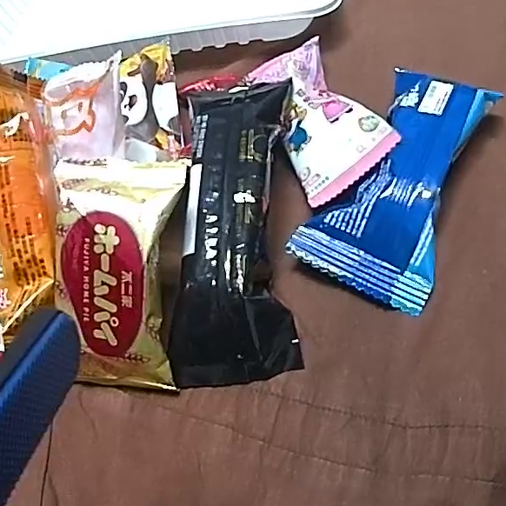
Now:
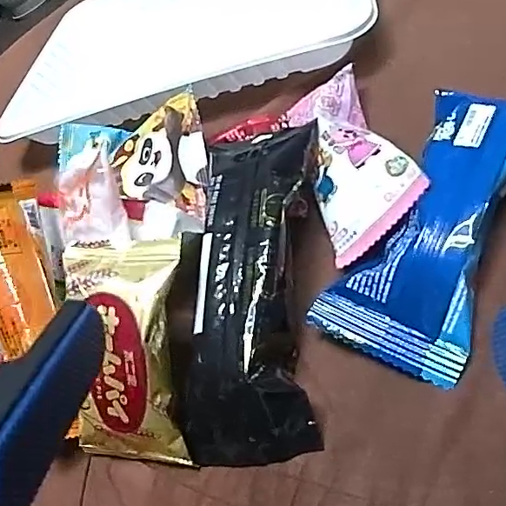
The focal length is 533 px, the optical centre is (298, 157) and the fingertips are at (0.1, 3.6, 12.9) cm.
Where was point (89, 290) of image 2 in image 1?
[87, 208]
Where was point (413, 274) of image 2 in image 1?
[386, 214]
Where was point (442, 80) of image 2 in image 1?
[398, 61]
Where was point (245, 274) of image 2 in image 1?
[236, 202]
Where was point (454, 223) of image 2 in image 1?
[420, 176]
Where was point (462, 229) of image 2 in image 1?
[428, 182]
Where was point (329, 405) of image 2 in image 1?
[304, 328]
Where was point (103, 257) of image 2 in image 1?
[100, 176]
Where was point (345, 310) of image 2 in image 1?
[322, 243]
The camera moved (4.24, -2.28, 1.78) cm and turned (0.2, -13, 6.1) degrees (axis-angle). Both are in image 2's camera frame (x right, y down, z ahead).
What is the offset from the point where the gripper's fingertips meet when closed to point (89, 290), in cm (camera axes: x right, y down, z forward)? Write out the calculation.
Same point in image 1: (87, 208)
Lens distortion: large, but it mostly cancels out here
Corrected for the turn = (87, 208) rotated by (-0.2, 13, -6.1) degrees = (223, 221)
Parallax in x = 223 - 89 = 134 px
Pixels from centre = 223 - 298 = -75 px
Depth = (focal length * move right - pixels from centre * move ahead) / parallax = (533 * 4.24 - (-75) * 1.78) / 134 = (2259.92 - (-133.5)) / 134 = 2393.42 / 134 = 17.9 cm
Right of the camera ~ -7.5 cm
Down from the camera ~ 4.8 cm
Offset = (right, down, depth) - fingertips = (-7.5, 4.8, 17.9) - (0.1, 3.6, 12.9) = (-7.6, 1.2, 5.0) cm
Between the fingers? no
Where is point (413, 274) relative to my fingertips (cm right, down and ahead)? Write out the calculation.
Same point in image 1: (386, 214)
Lens distortion: small
Corrected for the turn = (386, 214) rotated by (-0.2, 13, -6.1) degrees = (524, 203)
Parallax in x = 524 - 413 = 111 px
Pixels from centre = 524 - 298 = 226 px
Depth = (focal length * move right - pixels from centre * move ahead) / parallax = (533 * 4.24 - 226 * 1.78) / 111 = (2259.92 - 402.28) / 111 = 1857.64 / 111 = 16.7 cm
Right of the camera = (x - centre x) * depth / focal length = (413 - 298) * 16.7 / 533 = 3.6 cm
Down from the camera = (y - centre y) * depth / focal length = (274 - 157) * 16.7 / 533 = 3.7 cm
Offset = (right, down, depth) - fingertips = (3.6, 3.7, 16.7) - (0.1, 3.6, 12.9) = (3.5, 0.1, 3.8) cm
Between the fingers? no
